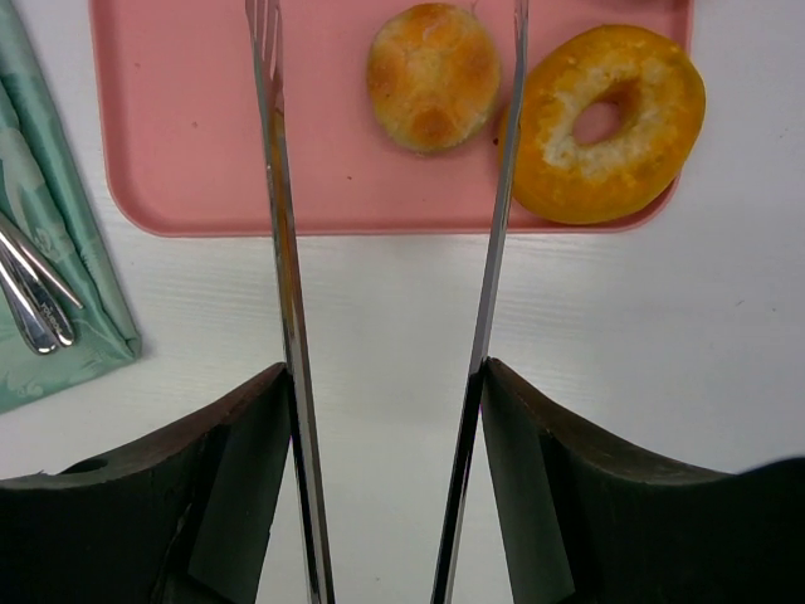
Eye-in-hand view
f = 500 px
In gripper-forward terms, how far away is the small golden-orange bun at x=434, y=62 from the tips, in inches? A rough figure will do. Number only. 6
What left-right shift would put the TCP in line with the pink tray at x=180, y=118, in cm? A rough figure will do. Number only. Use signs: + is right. -12
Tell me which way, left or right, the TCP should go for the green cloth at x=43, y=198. left
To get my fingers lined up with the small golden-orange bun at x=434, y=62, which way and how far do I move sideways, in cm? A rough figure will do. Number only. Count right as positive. 2
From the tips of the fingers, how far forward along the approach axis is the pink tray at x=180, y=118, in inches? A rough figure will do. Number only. 7
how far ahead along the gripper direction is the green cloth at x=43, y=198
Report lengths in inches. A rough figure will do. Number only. 5
